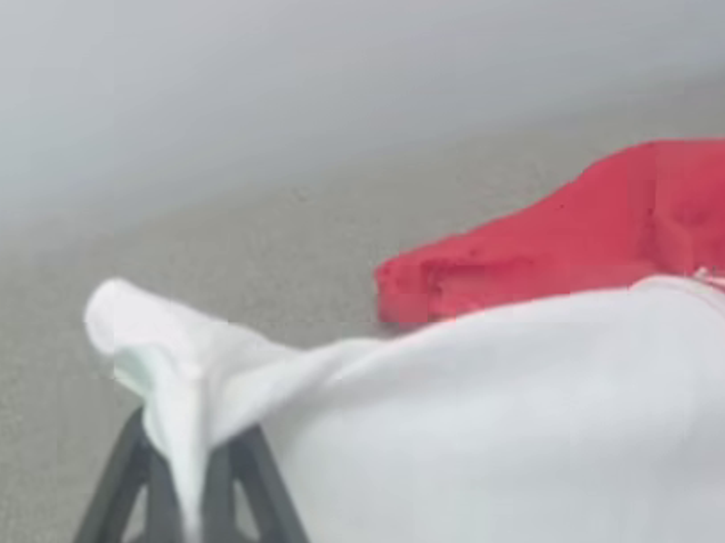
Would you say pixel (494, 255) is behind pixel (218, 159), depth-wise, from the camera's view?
No.

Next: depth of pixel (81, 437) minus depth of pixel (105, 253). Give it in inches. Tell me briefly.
Something like -4.5 inches.

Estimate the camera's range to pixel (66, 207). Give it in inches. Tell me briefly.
26.1 inches, roughly.

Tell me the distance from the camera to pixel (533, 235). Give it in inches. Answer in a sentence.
It's roughly 16.7 inches from the lens.

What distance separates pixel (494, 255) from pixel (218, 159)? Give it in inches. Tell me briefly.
Straight line: 13.6 inches.

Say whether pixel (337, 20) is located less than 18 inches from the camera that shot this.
No.

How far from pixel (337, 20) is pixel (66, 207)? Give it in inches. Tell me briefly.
Roughly 9.7 inches.

